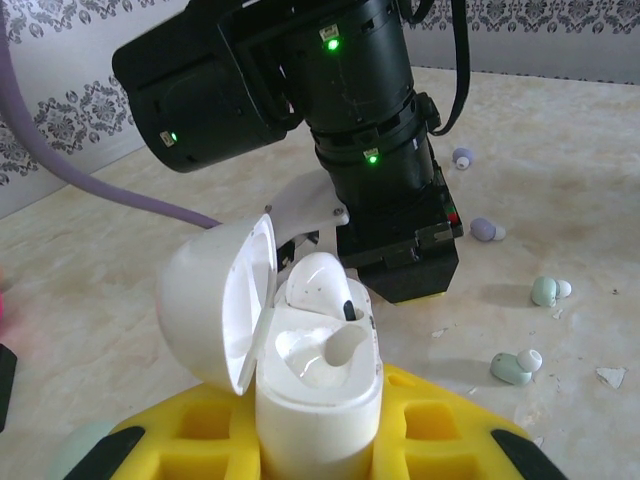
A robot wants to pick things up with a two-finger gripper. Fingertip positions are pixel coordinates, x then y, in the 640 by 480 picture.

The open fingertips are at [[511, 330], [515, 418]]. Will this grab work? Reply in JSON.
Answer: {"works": true}

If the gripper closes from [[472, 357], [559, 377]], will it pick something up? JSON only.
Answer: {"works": true}

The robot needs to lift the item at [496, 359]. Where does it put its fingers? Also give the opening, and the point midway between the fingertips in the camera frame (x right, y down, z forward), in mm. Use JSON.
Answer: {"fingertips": [[511, 397], [514, 347]], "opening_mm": 34, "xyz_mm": [117, 75, 229]}

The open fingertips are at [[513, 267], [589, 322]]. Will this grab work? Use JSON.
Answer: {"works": true}

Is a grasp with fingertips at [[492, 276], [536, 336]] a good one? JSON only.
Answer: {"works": false, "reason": "misses"}

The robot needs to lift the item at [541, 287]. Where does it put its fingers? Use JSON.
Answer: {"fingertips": [[521, 282], [576, 308]]}

